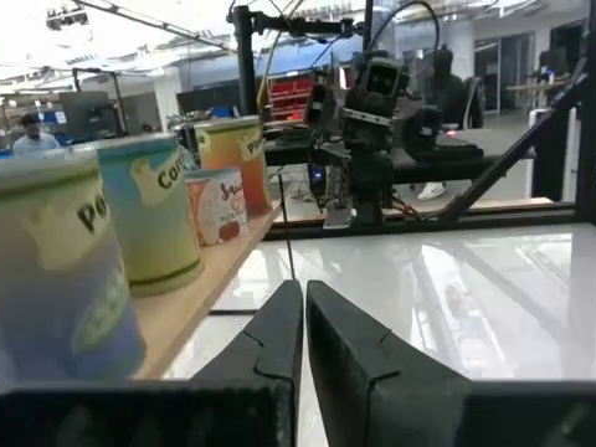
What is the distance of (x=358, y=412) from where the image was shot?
0.06 m

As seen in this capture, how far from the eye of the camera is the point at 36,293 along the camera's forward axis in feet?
0.46

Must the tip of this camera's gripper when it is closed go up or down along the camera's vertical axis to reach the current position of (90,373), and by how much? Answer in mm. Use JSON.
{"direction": "down", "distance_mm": 41}

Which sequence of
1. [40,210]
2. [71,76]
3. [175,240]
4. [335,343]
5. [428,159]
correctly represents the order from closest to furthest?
1. [335,343]
2. [40,210]
3. [175,240]
4. [428,159]
5. [71,76]

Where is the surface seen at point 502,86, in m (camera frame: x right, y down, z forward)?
(1.902, -1.285, 3.913)

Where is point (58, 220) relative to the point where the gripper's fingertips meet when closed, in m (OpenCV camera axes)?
(-0.090, -0.021, 0.032)

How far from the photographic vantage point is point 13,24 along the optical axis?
13.313ft

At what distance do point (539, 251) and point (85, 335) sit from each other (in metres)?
0.64

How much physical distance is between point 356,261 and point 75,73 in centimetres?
473.8

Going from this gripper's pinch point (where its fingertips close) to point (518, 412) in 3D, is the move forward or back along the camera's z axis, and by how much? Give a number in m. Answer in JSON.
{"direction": "back", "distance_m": 0.073}

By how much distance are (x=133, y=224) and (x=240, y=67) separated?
3.361ft

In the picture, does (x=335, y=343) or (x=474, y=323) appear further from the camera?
(x=474, y=323)

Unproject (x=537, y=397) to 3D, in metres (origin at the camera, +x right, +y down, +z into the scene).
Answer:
(0.021, 0.015, 0.036)

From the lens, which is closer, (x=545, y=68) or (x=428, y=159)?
(x=428, y=159)

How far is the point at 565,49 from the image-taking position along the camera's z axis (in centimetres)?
368.8

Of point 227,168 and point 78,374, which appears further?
point 227,168

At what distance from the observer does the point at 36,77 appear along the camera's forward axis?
424.1 cm

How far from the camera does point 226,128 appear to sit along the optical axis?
1.227 ft

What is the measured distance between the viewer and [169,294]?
0.25m

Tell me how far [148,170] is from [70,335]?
0.375 ft

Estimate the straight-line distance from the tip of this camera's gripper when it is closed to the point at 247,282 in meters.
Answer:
0.52

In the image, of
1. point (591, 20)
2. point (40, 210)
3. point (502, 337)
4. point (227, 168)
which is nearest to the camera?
point (40, 210)

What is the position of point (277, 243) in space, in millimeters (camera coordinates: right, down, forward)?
(-41, 39, 773)

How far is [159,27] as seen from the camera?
4.18 m

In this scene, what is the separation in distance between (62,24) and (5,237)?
16.988ft

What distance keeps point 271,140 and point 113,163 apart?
3.355ft

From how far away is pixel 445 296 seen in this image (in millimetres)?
519
